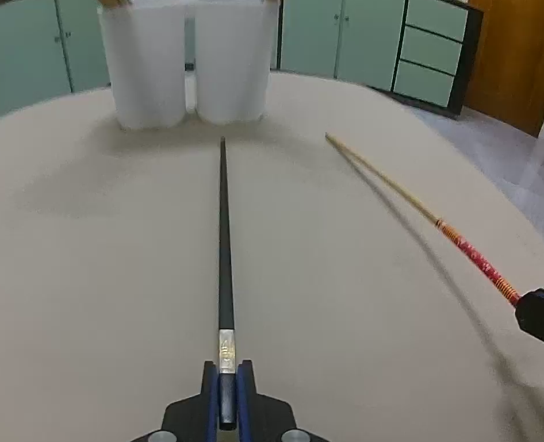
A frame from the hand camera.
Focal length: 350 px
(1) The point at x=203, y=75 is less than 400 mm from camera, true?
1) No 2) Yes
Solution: 2) Yes
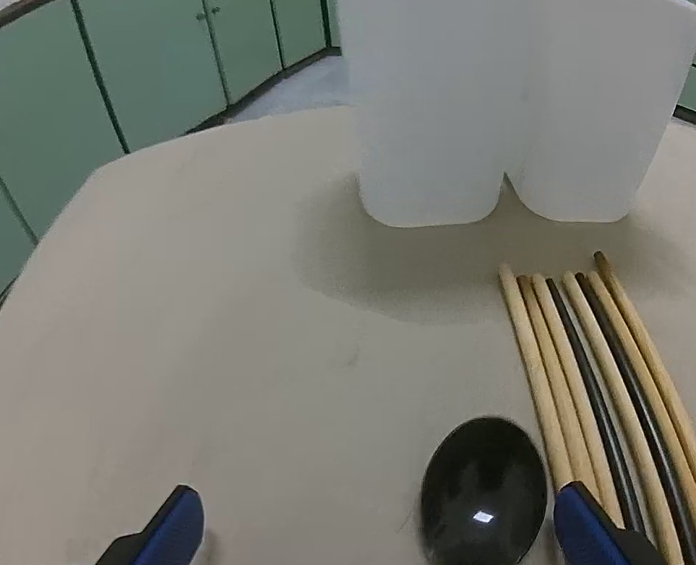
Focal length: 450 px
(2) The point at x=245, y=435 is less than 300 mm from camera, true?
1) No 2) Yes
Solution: 2) Yes
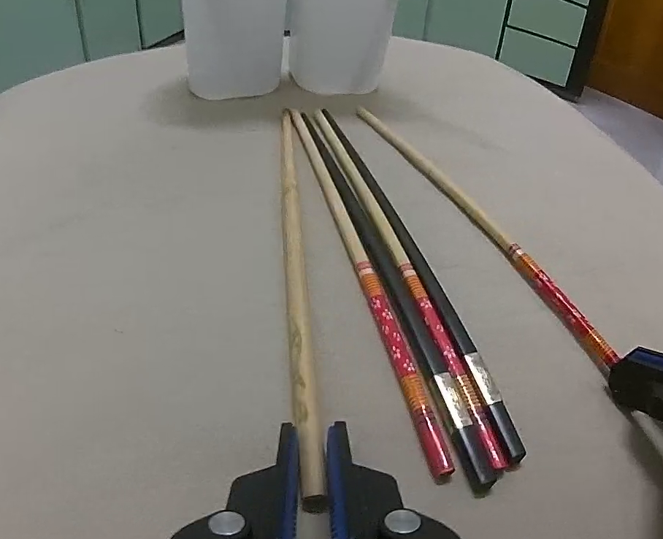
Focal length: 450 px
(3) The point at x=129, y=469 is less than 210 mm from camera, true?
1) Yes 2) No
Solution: 1) Yes
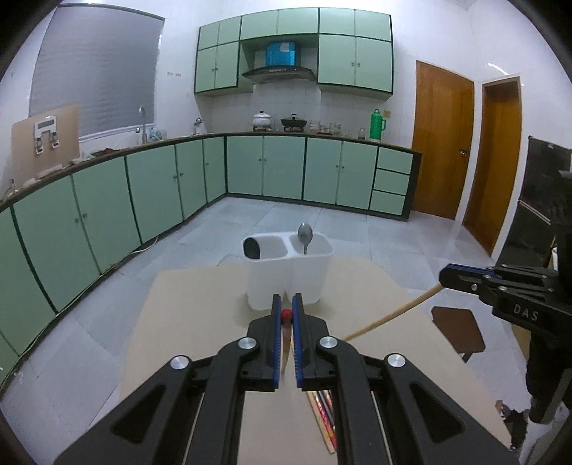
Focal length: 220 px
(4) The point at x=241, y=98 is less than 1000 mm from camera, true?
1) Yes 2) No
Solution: 2) No
